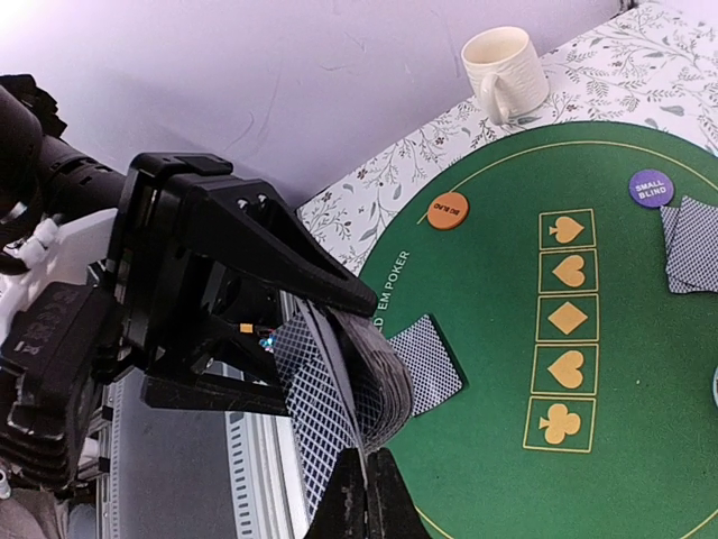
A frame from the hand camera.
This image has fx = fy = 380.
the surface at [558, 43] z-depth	19.8 inches
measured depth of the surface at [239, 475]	15.7 inches
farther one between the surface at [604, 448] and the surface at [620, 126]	the surface at [620, 126]
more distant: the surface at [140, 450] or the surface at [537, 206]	the surface at [140, 450]
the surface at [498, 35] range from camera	16.3 inches
